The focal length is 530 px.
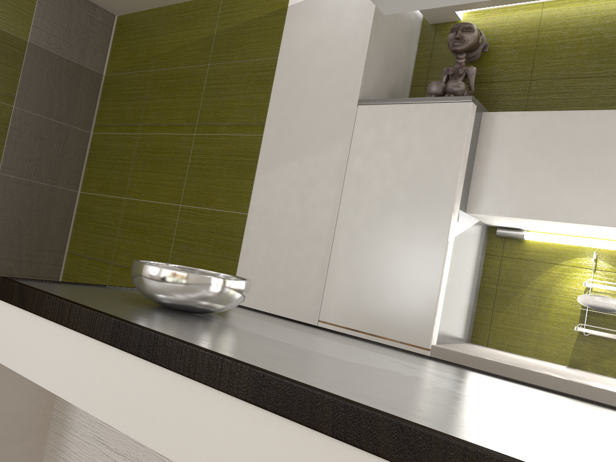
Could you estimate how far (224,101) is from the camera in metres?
2.95

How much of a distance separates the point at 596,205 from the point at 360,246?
3.00 ft

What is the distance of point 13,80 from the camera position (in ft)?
10.6

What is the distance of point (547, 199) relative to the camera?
203 cm

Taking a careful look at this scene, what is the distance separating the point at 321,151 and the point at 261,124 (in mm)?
429

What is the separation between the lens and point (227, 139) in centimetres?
289

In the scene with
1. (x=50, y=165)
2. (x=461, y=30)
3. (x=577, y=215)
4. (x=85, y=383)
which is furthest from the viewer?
(x=50, y=165)

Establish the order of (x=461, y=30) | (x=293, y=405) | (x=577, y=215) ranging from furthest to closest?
(x=461, y=30), (x=577, y=215), (x=293, y=405)

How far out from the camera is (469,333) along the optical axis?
242 cm

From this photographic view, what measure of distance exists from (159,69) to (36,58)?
0.76 meters

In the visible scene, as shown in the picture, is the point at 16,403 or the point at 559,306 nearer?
the point at 16,403

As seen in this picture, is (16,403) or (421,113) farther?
(421,113)

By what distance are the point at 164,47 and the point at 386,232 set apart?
201 cm

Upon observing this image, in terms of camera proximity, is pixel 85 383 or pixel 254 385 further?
pixel 85 383

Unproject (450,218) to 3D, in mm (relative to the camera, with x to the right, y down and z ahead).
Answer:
(561, -51, 2102)

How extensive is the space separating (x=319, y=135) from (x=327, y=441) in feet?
6.39

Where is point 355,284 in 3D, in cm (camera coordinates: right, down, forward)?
(21, 23, 230)

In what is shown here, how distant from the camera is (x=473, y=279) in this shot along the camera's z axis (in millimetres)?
2374

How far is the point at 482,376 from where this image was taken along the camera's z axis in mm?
1207

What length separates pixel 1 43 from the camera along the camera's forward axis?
314cm

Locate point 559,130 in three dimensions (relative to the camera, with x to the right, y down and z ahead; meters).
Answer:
(0.96, -0.38, 2.04)

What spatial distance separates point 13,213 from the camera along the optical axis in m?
3.31

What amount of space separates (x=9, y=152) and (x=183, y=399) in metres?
2.94
